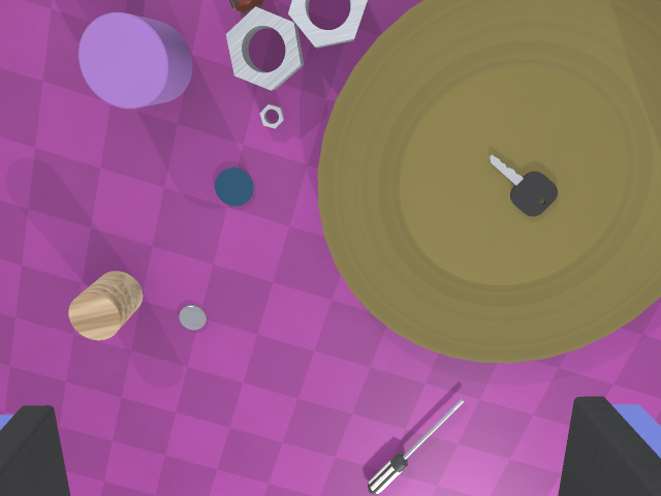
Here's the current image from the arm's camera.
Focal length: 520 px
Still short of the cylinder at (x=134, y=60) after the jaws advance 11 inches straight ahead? no
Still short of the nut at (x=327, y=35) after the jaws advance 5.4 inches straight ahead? yes
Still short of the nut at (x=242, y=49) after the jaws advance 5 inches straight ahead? yes
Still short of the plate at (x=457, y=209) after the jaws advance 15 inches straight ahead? no
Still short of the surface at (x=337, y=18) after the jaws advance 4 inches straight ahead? yes
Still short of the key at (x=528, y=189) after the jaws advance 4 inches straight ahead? yes
